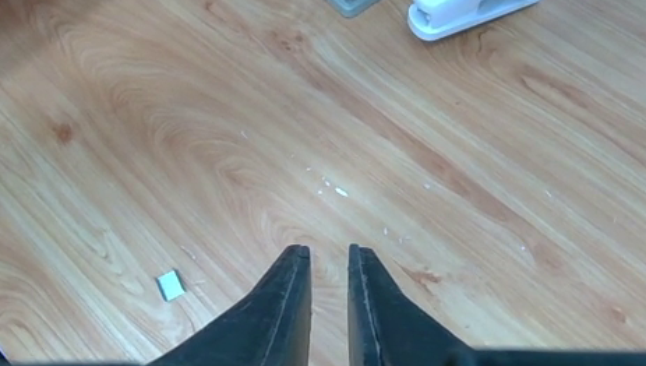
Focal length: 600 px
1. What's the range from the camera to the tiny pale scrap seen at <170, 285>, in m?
I'd estimate 0.363 meters.
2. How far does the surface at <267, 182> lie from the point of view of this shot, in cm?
That's 38.8 centimeters.
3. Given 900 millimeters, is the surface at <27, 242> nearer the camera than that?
Yes
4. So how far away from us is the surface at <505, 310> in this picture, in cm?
34.2 centimeters.
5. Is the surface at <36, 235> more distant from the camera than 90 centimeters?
No
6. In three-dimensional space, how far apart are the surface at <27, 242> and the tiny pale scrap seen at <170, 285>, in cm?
Around 10.2 centimeters, point to point.
